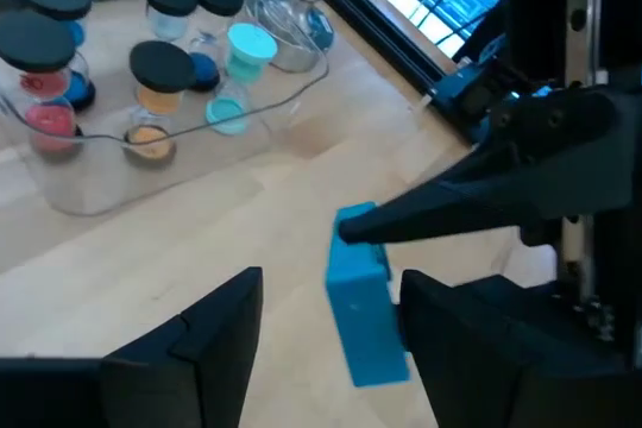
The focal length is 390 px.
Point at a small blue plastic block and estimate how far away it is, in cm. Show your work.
Location: (358, 274)
Endpoints: (330, 302), (389, 291)
Apparent size = √((389 - 330)² + (302 - 291)²) = 60 px
True size ≈ 1.6 cm
Depth = focal length × true size / apparent size = 390 × 1.6 / 60 = 10.4 cm
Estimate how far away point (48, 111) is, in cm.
28.2
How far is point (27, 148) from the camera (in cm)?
30.9
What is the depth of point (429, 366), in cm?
8.7
